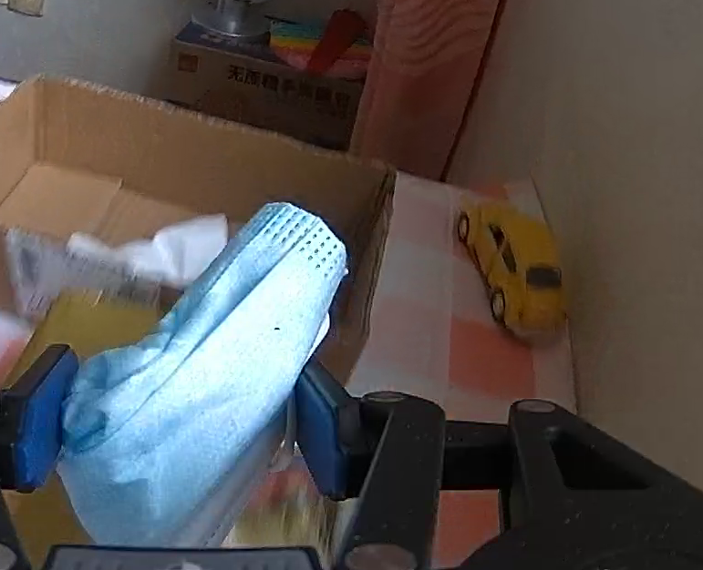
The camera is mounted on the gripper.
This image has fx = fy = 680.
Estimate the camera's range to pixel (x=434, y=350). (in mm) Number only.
387
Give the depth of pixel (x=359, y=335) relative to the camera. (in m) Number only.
0.291
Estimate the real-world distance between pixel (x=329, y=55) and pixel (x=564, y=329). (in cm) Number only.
78.7
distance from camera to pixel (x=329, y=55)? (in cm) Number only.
108.2
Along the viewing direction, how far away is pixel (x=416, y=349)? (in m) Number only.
0.384
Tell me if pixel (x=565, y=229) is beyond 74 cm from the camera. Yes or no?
No.
